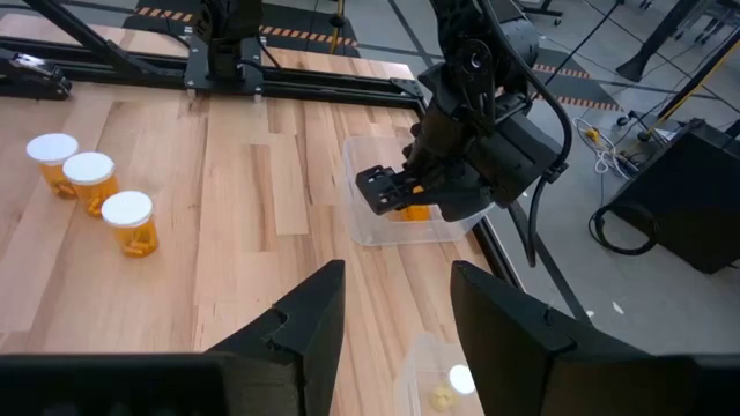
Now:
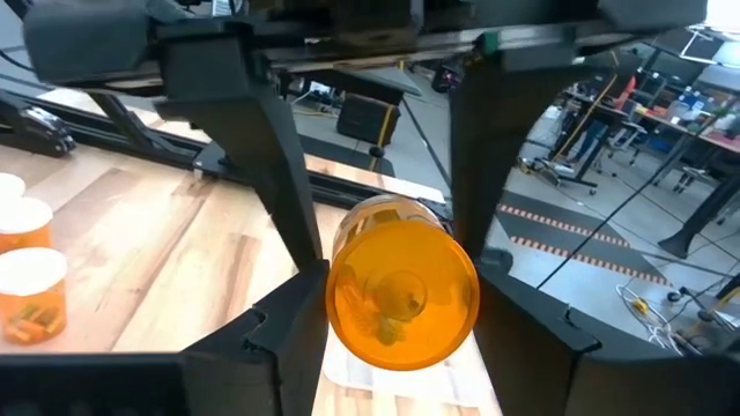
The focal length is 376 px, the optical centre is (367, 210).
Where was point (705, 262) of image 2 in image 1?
[656, 82]
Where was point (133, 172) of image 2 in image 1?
[134, 102]
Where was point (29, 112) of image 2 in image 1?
[20, 61]
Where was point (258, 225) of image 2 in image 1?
[260, 133]
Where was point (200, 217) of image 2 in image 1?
[211, 135]
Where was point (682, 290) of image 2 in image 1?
[631, 114]
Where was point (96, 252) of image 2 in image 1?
[147, 180]
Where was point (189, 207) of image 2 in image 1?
[197, 127]
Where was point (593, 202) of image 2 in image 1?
[557, 34]
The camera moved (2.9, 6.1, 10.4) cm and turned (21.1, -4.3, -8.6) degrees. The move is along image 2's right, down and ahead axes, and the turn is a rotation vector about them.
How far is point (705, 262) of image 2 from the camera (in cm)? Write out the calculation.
In image 1: (656, 82)
Lens distortion: small
Corrected for the turn = (656, 82) rotated by (-21.1, 4.3, 8.6) degrees = (698, 269)
Shift in x = 698 − 705 = -7 px, too small to triangulate
Depth ≈ 350.8 cm
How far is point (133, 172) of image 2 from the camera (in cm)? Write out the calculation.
In image 1: (134, 102)
Lens distortion: small
Corrected for the turn = (134, 102) rotated by (-21.1, 4.3, 8.6) degrees = (188, 216)
Shift in x = 188 − 133 = 55 px
Pixels from centre = 188 − 367 = -179 px
Depth = (focal length × move right − pixels from centre × move ahead) ÷ shift = (376 × 2.9 − (-179) × 10.4) ÷ 55 = (1090.4 − (-1861.6)) ÷ 55 = 2952 ÷ 55 = 53.7 cm
